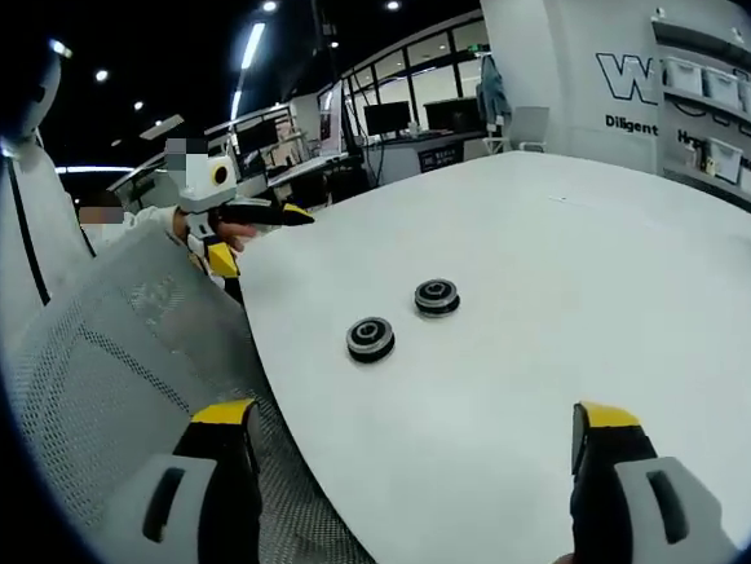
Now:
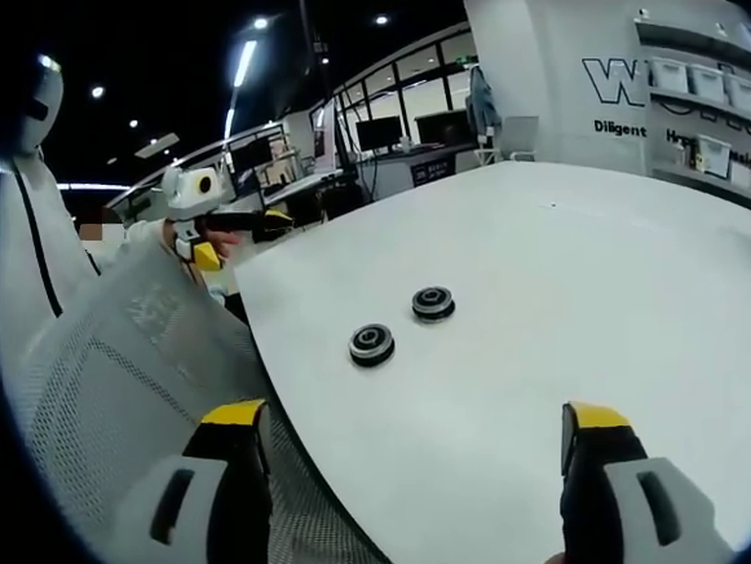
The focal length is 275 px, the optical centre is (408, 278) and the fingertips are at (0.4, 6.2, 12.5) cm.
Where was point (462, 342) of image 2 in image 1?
[465, 337]
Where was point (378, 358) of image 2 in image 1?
[378, 353]
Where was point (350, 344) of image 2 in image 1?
[348, 339]
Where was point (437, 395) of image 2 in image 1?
[438, 395]
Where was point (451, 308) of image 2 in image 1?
[456, 303]
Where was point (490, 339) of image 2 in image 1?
[495, 336]
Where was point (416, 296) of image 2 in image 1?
[420, 289]
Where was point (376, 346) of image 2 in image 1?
[376, 340]
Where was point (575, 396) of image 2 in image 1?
[585, 396]
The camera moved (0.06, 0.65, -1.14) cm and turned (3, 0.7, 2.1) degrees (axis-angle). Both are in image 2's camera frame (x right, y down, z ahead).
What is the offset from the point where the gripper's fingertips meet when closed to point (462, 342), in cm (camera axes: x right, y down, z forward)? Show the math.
Same point in image 1: (465, 337)
Lens distortion: small
Without the rotation = (465, 337) rotated by (-3, -0.7, -2.1) degrees = (465, 350)
Shift in y = 350 - 342 = 8 px, too small to triangulate
Depth ≈ 24.4 cm
Right of the camera ≈ 4.9 cm
Down from the camera ≈ 5.9 cm
From the fingertips = (right, down, depth) - fingertips = (4.9, 5.9, 24.4) - (0.4, 6.2, 12.5) = (4.5, -0.3, 11.9) cm
Between the fingers? no
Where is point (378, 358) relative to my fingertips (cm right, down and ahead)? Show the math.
Same point in image 1: (378, 353)
Lens distortion: small
Without the rotation = (378, 353) rotated by (-3, -0.7, -2.1) degrees = (377, 370)
Shift in y = 370 - 358 = 12 px
Pixels from centre = 370 - 278 = 92 px
Depth = (focal length * move down - pixels from centre * move ahead) / shift = (275 * 0.65 - 92 * (-1.14)) / 12 = (178.75 - (-104.88)) / 12 = 283.63 / 12 = 23.6 cm
Right of the camera ≈ -2.7 cm
Down from the camera ≈ 7.1 cm
From the fingertips = (right, down, depth) - fingertips = (-2.7, 7.1, 23.6) - (0.4, 6.2, 12.5) = (-3.1, 0.9, 11.1) cm
Between the fingers? no
